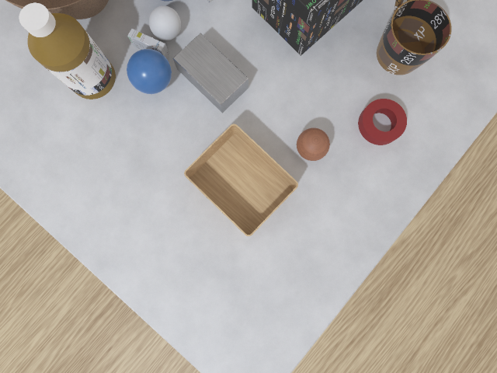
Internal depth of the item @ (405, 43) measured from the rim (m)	0.059
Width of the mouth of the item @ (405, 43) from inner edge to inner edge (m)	0.071
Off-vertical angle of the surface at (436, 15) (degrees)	2
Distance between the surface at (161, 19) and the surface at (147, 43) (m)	0.036
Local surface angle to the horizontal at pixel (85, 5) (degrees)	68
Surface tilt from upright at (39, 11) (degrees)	90
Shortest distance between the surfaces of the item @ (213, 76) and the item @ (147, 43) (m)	0.021
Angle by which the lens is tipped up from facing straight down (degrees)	8
